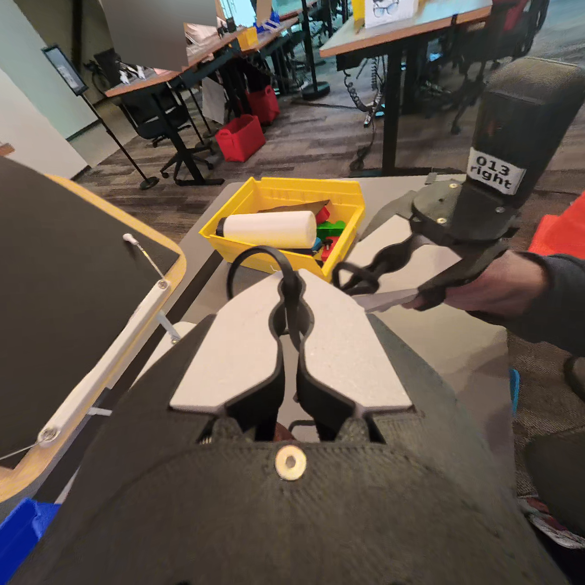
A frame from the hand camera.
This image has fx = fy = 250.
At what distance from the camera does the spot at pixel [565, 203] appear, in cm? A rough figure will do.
The depth is 128 cm.
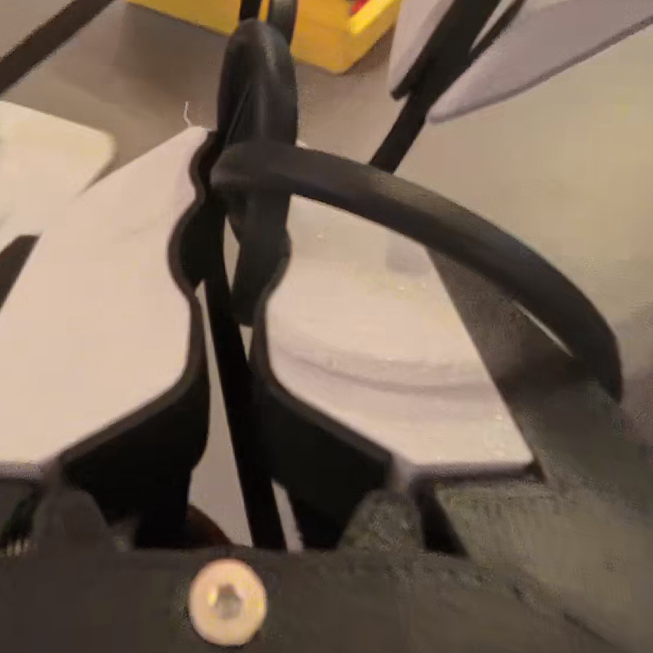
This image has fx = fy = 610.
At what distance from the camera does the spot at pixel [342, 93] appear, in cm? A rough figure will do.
The depth is 47 cm.
